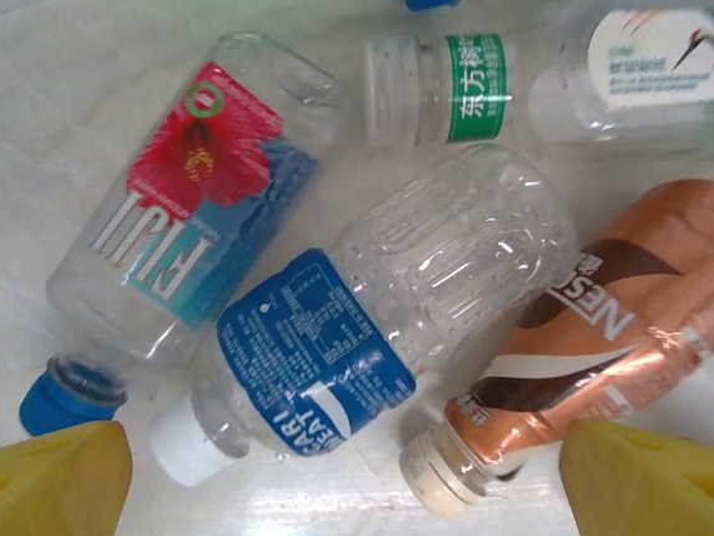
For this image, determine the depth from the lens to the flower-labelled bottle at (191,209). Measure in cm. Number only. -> 16
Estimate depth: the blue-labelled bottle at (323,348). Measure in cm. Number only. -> 15
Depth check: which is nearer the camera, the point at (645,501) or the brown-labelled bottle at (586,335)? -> point at (645,501)
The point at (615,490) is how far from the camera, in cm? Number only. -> 8
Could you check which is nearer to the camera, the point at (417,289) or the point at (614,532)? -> point at (614,532)
